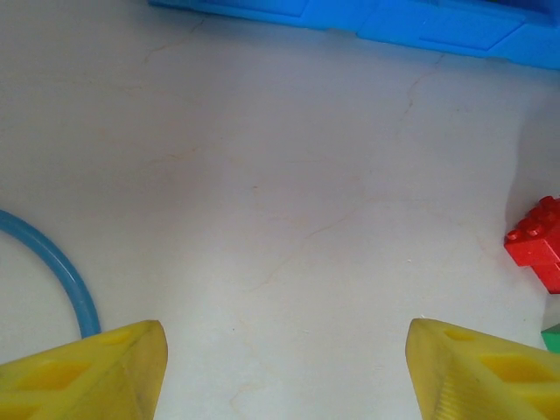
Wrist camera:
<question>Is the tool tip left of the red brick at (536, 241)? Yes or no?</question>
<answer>yes</answer>
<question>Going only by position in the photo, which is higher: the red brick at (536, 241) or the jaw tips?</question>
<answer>the red brick at (536, 241)</answer>
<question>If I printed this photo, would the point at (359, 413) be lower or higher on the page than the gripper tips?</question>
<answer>lower</answer>
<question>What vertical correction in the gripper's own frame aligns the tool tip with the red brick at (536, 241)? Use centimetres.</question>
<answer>down: 4.7 centimetres</answer>
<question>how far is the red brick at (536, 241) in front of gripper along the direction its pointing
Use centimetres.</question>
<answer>13.1 centimetres</answer>
